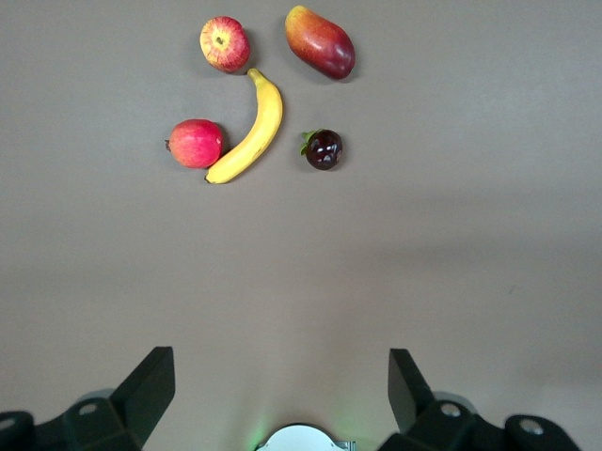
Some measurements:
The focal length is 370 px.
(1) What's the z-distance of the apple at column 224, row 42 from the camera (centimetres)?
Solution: It's roughly 50.9 centimetres from the lens.
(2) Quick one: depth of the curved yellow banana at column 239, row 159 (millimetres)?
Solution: Around 568 millimetres.
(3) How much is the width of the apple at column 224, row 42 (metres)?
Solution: It measures about 0.064 metres.
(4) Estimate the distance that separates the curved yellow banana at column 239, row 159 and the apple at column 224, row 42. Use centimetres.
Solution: Straight line: 16.5 centimetres.
